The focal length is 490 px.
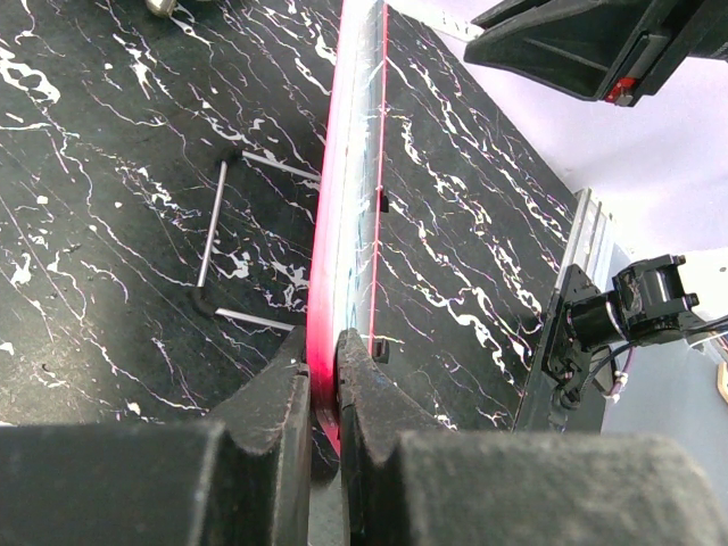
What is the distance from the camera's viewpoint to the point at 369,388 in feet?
0.307

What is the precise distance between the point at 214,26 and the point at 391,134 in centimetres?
22.1

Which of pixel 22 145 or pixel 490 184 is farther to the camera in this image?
pixel 490 184

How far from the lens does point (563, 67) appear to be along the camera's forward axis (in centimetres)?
28.6

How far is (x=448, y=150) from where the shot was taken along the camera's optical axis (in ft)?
2.082

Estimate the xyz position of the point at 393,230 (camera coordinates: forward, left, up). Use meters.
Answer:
(0.515, -0.029, 0.044)

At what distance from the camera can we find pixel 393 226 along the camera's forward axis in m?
0.517

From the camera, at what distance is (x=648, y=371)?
746mm

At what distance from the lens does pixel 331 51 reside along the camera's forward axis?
1.851ft

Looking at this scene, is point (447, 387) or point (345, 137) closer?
point (345, 137)

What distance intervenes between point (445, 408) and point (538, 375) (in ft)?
0.537

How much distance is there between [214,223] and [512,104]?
567mm

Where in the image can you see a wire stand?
(214,221)

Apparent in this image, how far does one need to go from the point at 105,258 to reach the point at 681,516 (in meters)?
0.357

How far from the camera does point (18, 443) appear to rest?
0.103ft

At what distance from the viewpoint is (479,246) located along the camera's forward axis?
59.8 centimetres

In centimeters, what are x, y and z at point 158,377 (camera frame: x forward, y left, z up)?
(32.2, 13.9, -7.0)

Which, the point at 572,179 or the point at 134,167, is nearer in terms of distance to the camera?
the point at 134,167
